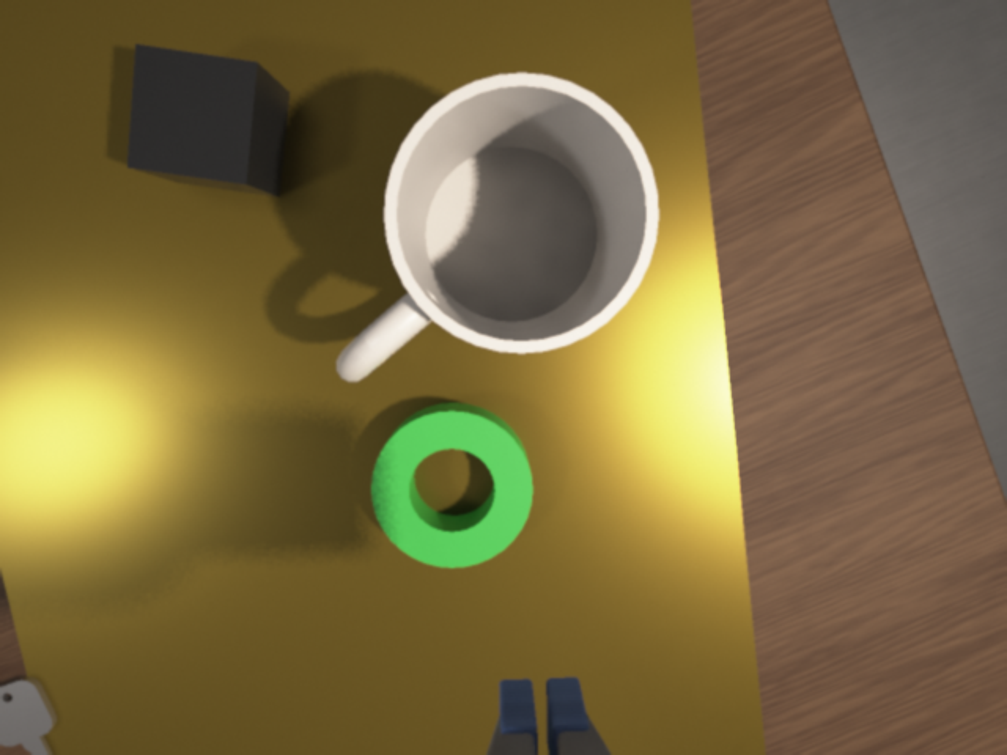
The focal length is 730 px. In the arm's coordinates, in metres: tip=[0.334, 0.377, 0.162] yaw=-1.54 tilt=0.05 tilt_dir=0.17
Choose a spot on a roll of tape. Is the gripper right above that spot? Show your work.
Roll of tape: at (436, 527)
Spot straight below the gripper: (518, 528)
Gap right in the picture ≈ -0.031 m
Gap up in the picture ≈ 0.008 m
Picture right, in the arm's axes = (cos(yaw), sin(yaw)) = (cos(-1.54), sin(-1.54)) = (0.031, -1.000)
Picture up, in the arm's axes = (-sin(yaw), cos(yaw)) = (1.000, 0.031)
Move = gap right * picture right + gap up * picture up = -0.031 * (0.031, -1.000) + 0.008 * (1.000, 0.031) = (0.007, 0.031) m
Goal = tip + move = (0.334, 0.377) + (0.007, 0.031) = (0.341, 0.408) m
Length of the move = sqrt(0.007^2 + 0.031^2) = 0.032 m
Lined up (within 0.02 m)? 0.032 >= 0.02, so no
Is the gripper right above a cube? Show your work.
Cube: at (206, 121)
Spot straight below the gripper: (518, 528)
Gap right in the picture ≈ -0.097 m
Gap up in the picture ≈ 0.152 m
Picture right, in the arm's axes = (cos(yaw), sin(yaw)) = (cos(-1.54), sin(-1.54)) = (0.031, -1.000)
Picture up, in the arm's axes = (-sin(yaw), cos(yaw)) = (1.000, 0.031)
Move = gap right * picture right + gap up * picture up = -0.097 * (0.031, -1.000) + 0.152 * (1.000, 0.031) = (0.149, 0.102) m
Goal = tip + move = (0.334, 0.377) + (0.149, 0.102) = (0.483, 0.479) m
Length of the move = sqrt(0.149^2 + 0.102^2) = 0.181 m
Lined up (within 0.02 m)? 0.181 >= 0.02, so no
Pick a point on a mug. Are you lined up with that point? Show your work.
Mug: at (513, 220)
Spot straight below the gripper: (518, 528)
Gap right in the picture ≈ 0.001 m
Gap up in the picture ≈ 0.120 m
Picture right, in the arm's axes = (cos(yaw), sin(yaw)) = (cos(-1.54), sin(-1.54)) = (0.031, -1.000)
Picture up, in the arm's axes = (-sin(yaw), cos(yaw)) = (1.000, 0.031)
Move = gap right * picture right + gap up * picture up = 0.001 * (0.031, -1.000) + 0.120 * (1.000, 0.031) = (0.120, 0.003) m
Goal = tip + move = (0.334, 0.377) + (0.120, 0.003) = (0.454, 0.380) m
Length of the move = sqrt(0.120^2 + 0.003^2) = 0.120 m
Lined up (within 0.02 m)? 0.120 >= 0.02, so no
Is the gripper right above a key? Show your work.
Key: at (25, 716)
Spot straight below the gripper: (518, 528)
Gap right in the picture ≈ -0.201 m
Gap up in the picture ≈ -0.071 m
Picture right, in the arm's axes = (cos(yaw), sin(yaw)) = (cos(-1.54), sin(-1.54)) = (0.031, -1.000)
Picture up, in the arm's axes = (-sin(yaw), cos(yaw)) = (1.000, 0.031)
Move = gap right * picture right + gap up * picture up = -0.201 * (0.031, -1.000) + (-0.071) * (1.000, 0.031) = (-0.077, 0.199) m
Goal = tip + move = (0.334, 0.377) + (-0.077, 0.199) = (0.257, 0.576) m
Length of the move = sqrt((-0.077)^2 + 0.199^2) = 0.213 m
Lined up (within 0.02 m)? 0.213 >= 0.02, so no
